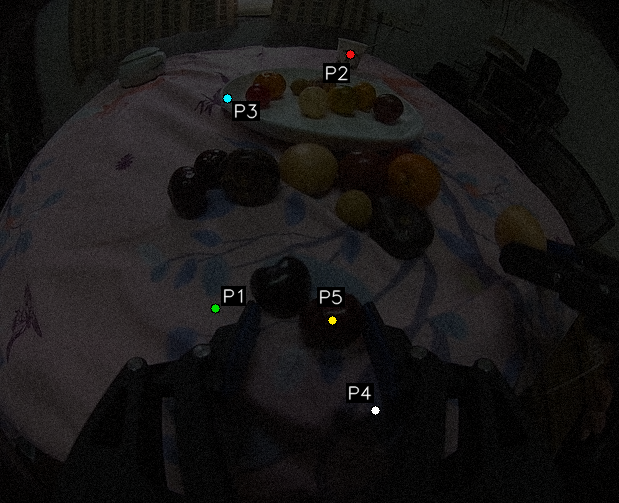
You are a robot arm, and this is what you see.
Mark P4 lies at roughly 0.076 m from the camera.
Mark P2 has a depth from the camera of 0.412 m.
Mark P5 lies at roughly 0.100 m from the camera.
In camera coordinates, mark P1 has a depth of 0.120 m.
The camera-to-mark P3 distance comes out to 0.223 m.
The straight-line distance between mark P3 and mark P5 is 0.259 m.
